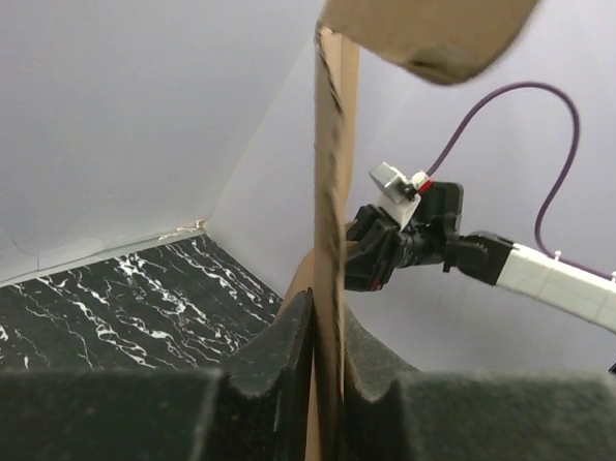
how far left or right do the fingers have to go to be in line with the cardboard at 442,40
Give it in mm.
right 21 millimetres
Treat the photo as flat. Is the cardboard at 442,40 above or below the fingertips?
above
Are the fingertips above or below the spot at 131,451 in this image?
above
